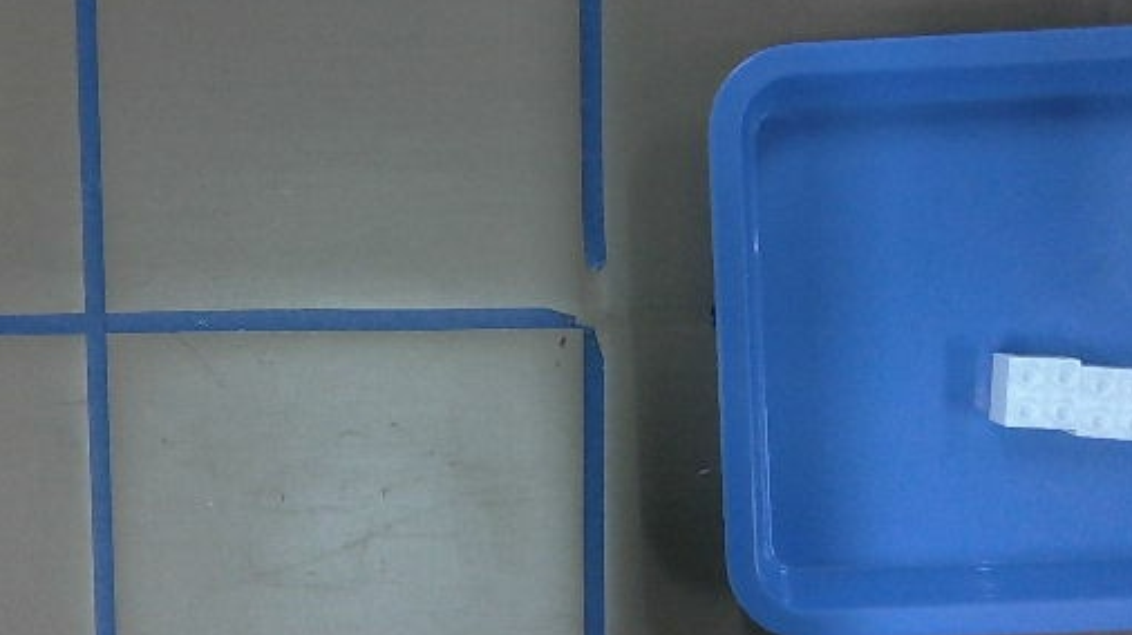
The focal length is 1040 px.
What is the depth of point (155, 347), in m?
0.50
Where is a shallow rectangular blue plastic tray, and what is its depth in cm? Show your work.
Position in the image: (934, 204)
Endpoints: (978, 37), (1001, 631)
Apparent size = sqrt((1001 - 978)^2 + (631 - 37)^2) = 594 px
Actual size: about 26.3 cm
Distance = focal length * actual size / apparent size = 1040 * 26.3 / 594 = 46.0 cm
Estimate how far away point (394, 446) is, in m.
0.50
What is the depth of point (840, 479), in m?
0.49
